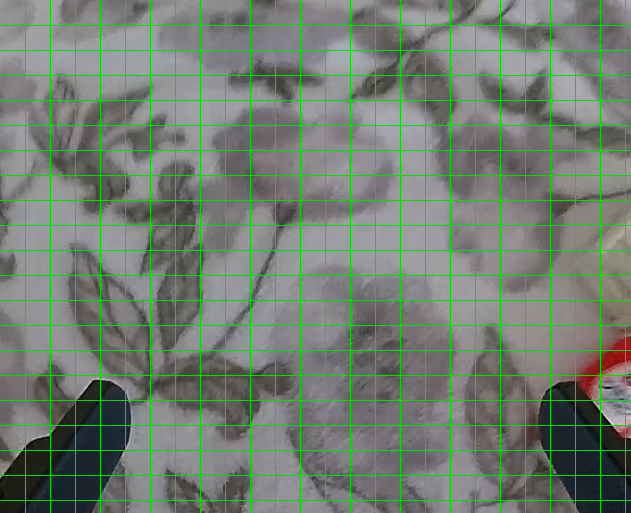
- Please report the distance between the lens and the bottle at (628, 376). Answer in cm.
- About 13.9 cm.
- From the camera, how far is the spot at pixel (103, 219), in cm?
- The spot at pixel (103, 219) sits about 17.8 cm away.
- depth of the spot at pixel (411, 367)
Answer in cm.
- Its depth is about 16.1 cm.
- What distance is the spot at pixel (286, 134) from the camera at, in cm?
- The spot at pixel (286, 134) sits about 18.5 cm away.
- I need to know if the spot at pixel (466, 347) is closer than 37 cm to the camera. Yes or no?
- yes
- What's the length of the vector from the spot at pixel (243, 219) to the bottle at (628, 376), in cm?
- About 14.6 cm.
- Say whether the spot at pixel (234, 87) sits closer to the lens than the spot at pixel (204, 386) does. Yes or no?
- no
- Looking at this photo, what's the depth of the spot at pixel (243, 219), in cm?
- Roughly 17.7 cm.
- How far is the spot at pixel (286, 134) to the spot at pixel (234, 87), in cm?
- Approximately 3.1 cm.
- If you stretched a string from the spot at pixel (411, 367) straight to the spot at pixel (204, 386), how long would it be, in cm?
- Close to 7.0 cm.
